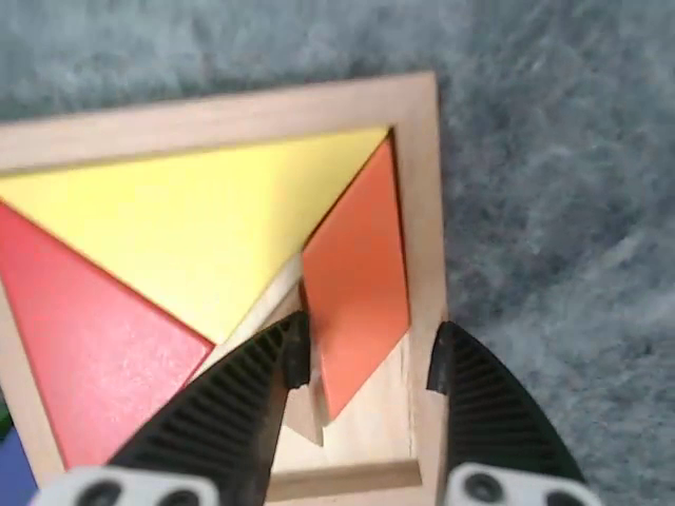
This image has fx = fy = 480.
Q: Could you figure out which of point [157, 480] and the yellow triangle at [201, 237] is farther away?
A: The yellow triangle at [201, 237]
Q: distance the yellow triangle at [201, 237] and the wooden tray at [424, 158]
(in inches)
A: 2.3 inches
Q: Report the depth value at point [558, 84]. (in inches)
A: 4.5 inches
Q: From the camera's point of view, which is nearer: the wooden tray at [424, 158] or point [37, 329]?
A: The wooden tray at [424, 158]
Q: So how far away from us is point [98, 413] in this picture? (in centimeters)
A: 14.3 centimeters
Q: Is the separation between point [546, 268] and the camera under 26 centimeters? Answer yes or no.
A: Yes
